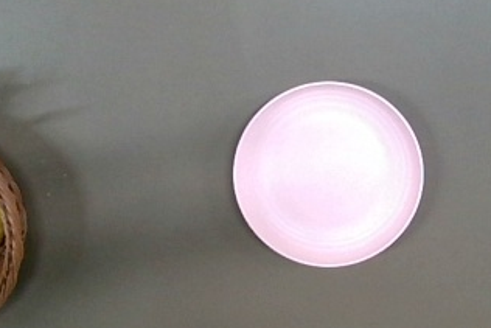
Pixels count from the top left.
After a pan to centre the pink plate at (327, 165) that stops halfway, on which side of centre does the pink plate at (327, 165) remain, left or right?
right
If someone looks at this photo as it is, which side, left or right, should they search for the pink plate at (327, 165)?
right
